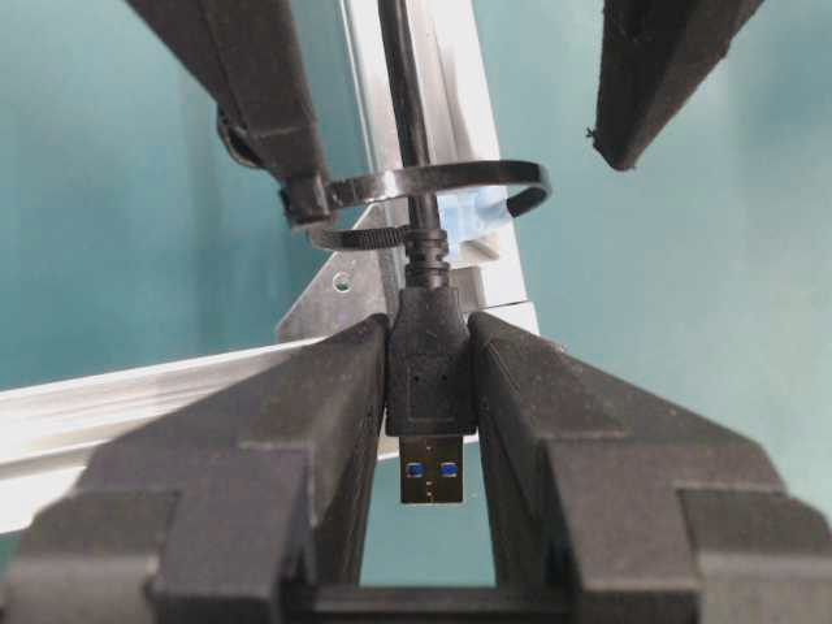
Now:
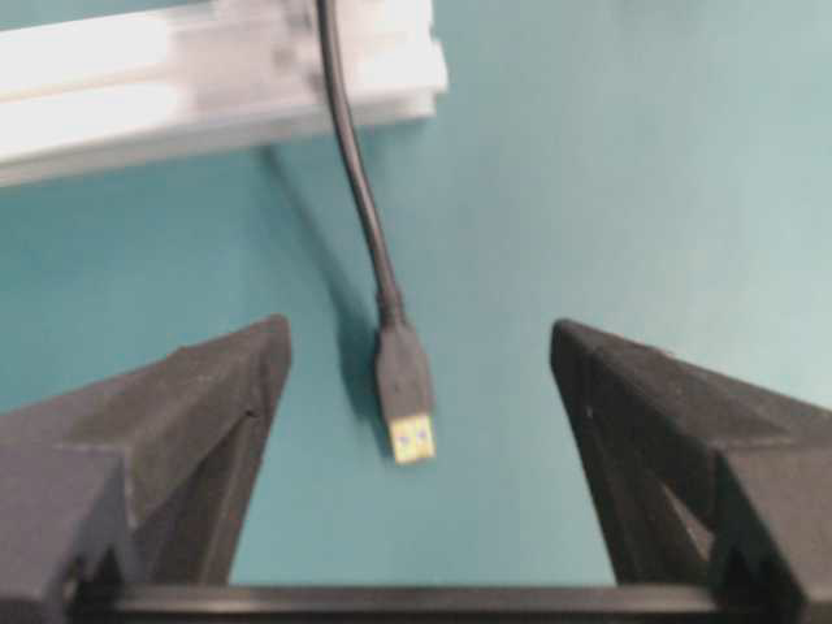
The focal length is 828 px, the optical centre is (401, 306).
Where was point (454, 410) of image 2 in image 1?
out of view
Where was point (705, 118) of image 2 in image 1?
out of view
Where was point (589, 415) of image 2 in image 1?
on the gripper
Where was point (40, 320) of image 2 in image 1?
out of view
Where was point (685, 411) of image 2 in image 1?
on the gripper
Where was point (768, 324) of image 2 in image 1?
out of view
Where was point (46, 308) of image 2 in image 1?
out of view
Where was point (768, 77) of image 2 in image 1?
out of view
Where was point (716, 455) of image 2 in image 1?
on the gripper
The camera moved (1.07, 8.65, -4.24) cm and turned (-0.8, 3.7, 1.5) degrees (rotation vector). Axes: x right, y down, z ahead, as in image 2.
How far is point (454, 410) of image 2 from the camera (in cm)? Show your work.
In image 1: out of view, so can't triangulate
Depth ≈ 25.7 cm
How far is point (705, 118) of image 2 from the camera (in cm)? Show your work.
In image 1: out of view, so can't triangulate
Depth ≈ 28.0 cm
